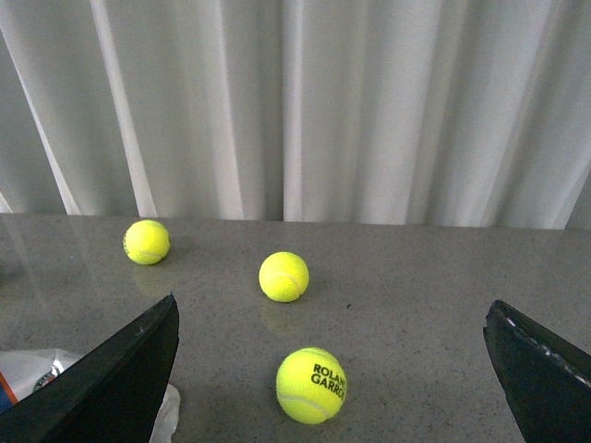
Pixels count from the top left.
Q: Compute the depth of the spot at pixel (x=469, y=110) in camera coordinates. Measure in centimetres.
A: I'd say 60.8 cm.
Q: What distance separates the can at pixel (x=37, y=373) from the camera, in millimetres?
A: Somewhere near 315 mm.
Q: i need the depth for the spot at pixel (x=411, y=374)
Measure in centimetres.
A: It's roughly 40.7 cm from the lens.
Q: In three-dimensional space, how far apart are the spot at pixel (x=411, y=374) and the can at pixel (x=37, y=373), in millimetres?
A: About 366 mm apart.
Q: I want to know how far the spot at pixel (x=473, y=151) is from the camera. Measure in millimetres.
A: 632 mm.
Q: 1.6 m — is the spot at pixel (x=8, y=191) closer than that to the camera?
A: Yes.
